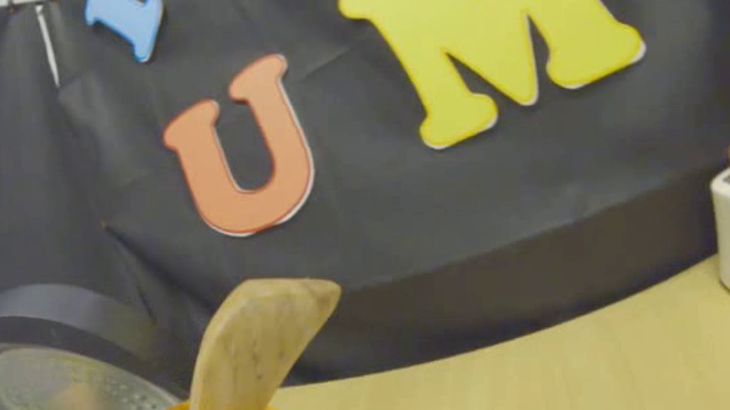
camera depth of the point at (x=349, y=84): 67.5 centimeters
camera depth of the point at (x=313, y=354): 83.4 centimeters
camera depth of the point at (x=264, y=73): 73.6 centimeters
